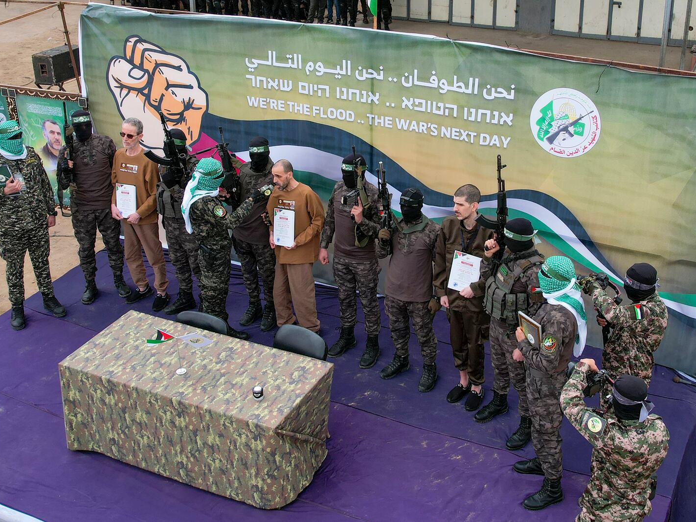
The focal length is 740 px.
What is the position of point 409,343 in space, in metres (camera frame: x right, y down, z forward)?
(0.57, 0.76, 6.77)

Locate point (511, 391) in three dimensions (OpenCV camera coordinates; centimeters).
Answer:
(135, 108, 611)

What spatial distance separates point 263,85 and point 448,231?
2652 mm

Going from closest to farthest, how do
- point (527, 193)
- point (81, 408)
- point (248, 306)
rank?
point (81, 408)
point (527, 193)
point (248, 306)

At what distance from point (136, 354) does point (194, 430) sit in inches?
31.5

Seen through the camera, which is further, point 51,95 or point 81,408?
point 51,95

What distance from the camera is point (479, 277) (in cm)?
545

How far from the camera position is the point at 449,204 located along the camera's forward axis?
665cm

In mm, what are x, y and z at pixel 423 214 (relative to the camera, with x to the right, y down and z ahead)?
(617, -381, 6045)

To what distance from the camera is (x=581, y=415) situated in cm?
418

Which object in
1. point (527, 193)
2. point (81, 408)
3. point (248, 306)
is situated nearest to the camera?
point (81, 408)

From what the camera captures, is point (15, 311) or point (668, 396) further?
point (15, 311)

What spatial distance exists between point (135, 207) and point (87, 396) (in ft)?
7.70

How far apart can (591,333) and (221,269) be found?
10.9 ft

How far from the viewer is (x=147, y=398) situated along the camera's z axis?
4.95 meters

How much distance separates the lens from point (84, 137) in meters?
7.06

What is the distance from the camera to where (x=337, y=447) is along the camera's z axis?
18.1 ft

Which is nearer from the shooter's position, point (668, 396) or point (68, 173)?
point (668, 396)

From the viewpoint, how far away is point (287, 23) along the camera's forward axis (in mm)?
6778

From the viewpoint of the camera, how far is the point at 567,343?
4642 millimetres

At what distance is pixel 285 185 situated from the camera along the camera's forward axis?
20.4ft

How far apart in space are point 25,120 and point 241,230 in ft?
11.9

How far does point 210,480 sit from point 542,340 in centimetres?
240
